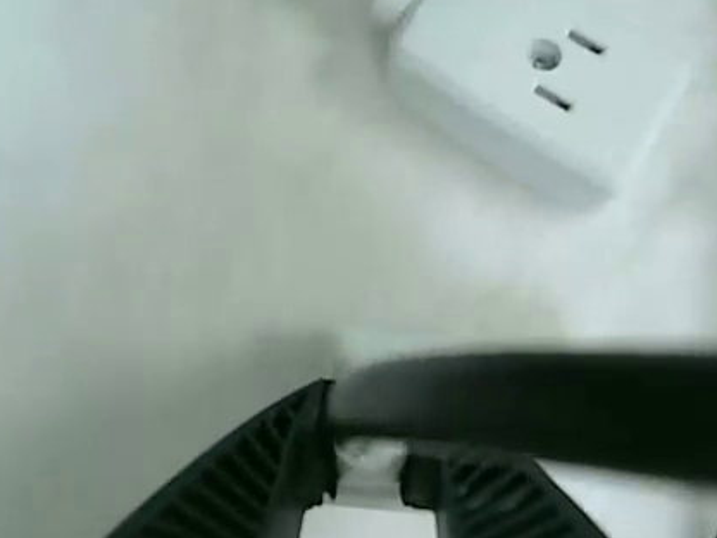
The depth of point <211, 537> is 0.096 meters.
Of the small white plug located at <366, 485> and the counter located at <49, 249>, the camera is farther from the counter.
The camera sees point <428, 88> at a depth of 0.141 meters.
The real-world distance between the small white plug located at <366, 485> and the counter located at <49, 249> is approximately 0.073 meters.
The estimated depth of point <316, 535> from the camera is 0.142 meters.
From where the picture was taken, point <378, 302> is about 0.147 meters away.
The distance between the camera and point <21, 297> comes out to 0.146 meters.
